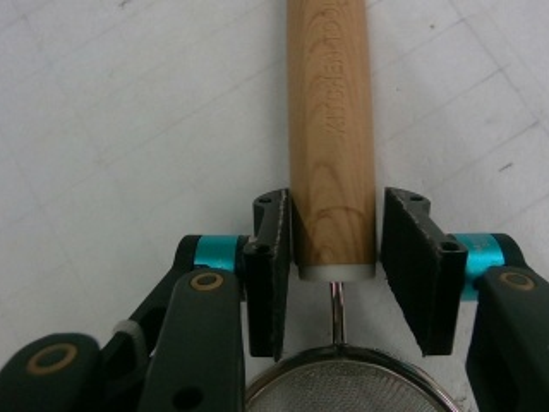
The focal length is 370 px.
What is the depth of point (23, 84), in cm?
11.9
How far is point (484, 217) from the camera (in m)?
0.11
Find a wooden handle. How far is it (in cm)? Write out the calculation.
Pixel: (330, 96)
Opposite edges: (291, 141), (371, 139)
Apparent size = sqrt((371 - 291)**2 + (141 - 139)**2) = 80 px
Physical size ~ 2.0 cm
Depth = focal length * physical size / apparent size = 370 * 2.0 / 80 = 9.2 cm
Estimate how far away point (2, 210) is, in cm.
11.5
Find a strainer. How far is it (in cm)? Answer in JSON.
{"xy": [340, 376], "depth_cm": 8.5}
